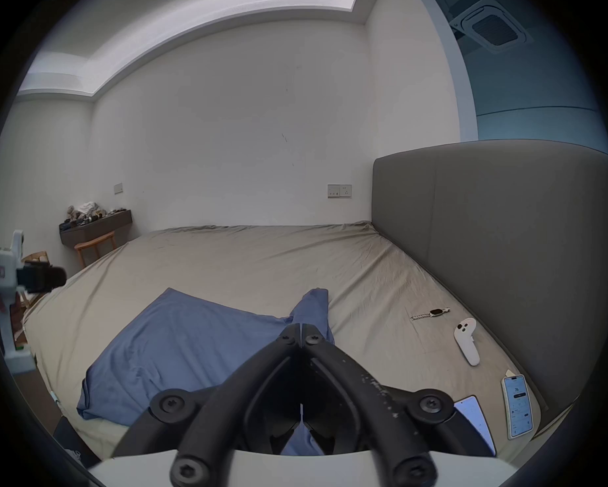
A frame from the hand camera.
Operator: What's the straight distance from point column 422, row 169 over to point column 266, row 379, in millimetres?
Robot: 840mm
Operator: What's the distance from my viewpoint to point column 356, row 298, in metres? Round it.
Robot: 0.54m
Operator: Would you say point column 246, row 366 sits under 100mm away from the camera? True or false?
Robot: True
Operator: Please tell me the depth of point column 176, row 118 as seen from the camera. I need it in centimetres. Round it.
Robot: 108cm
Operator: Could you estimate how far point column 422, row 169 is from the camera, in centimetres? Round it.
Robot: 63cm
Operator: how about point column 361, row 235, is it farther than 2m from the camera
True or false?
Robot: False
